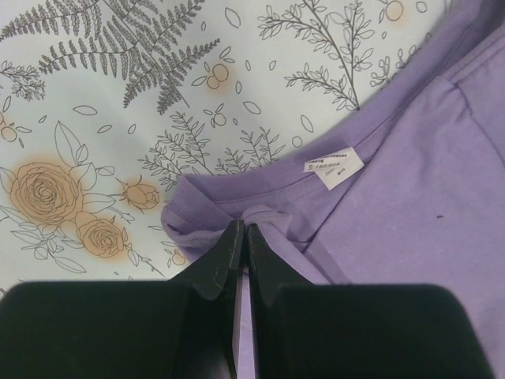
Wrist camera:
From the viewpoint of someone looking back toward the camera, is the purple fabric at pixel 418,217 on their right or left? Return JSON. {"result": "left"}
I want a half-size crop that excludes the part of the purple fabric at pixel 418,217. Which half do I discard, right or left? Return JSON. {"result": "right"}
